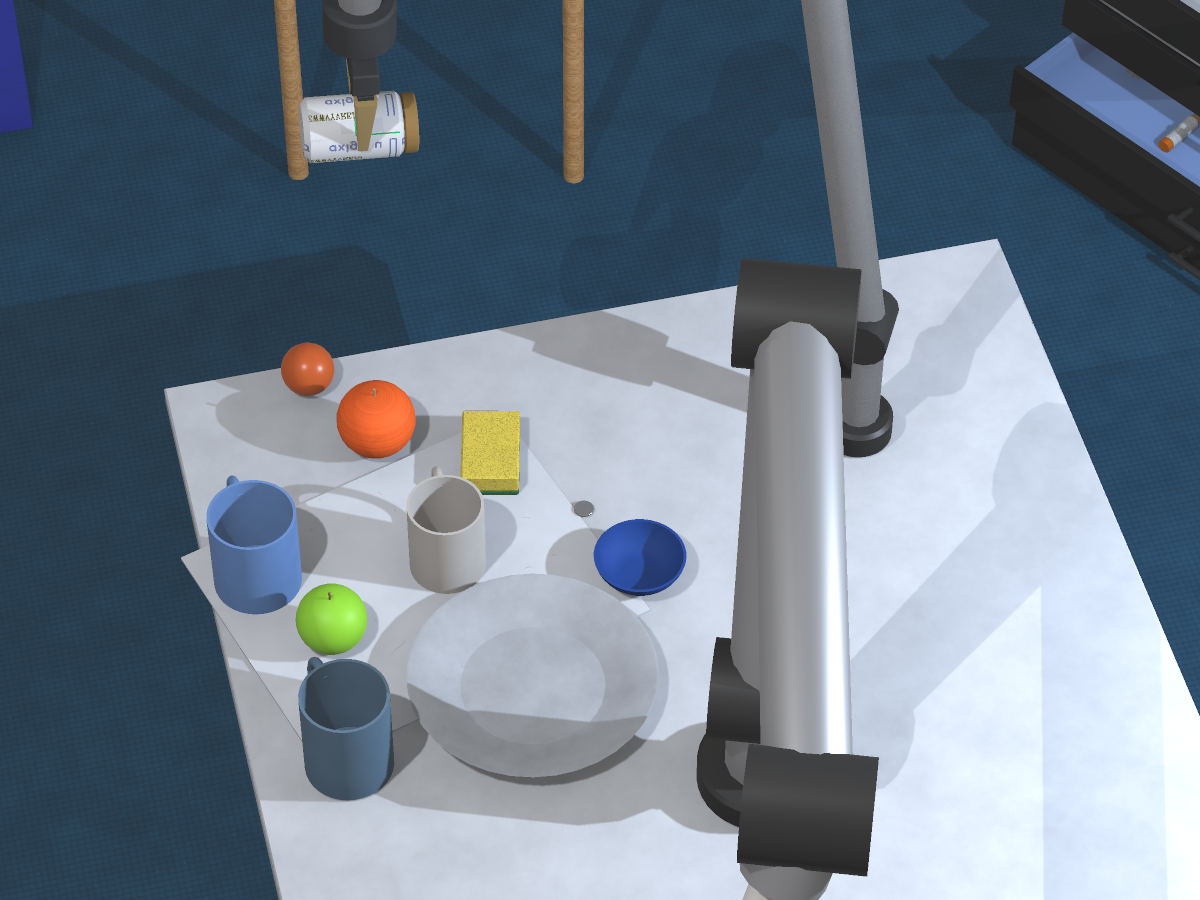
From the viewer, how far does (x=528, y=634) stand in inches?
153.49

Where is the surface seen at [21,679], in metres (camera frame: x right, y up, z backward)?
(-0.716, -0.284, -4.774)

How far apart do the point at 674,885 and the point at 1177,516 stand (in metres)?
1.44

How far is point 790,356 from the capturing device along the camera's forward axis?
11.062ft

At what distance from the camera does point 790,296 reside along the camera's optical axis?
339.5 cm

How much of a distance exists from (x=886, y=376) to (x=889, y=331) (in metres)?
0.20

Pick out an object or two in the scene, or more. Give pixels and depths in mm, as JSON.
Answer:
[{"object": "bowl", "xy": [640, 557], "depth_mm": 3963}, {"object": "plate", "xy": [532, 675], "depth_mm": 3866}]

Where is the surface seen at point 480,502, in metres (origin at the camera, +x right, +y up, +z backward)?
(-0.121, -0.053, -3.897)

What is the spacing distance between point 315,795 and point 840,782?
2.673ft

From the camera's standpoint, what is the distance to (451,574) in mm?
3913

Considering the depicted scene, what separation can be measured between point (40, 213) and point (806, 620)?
2.31 metres

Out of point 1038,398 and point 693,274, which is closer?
point 1038,398

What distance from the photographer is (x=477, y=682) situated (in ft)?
12.66

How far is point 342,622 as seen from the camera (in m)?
3.84

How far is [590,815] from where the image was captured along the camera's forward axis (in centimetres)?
376.6

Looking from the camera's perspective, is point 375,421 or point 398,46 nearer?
point 375,421

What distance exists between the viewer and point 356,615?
3850 mm

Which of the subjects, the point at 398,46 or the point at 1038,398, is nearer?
the point at 1038,398
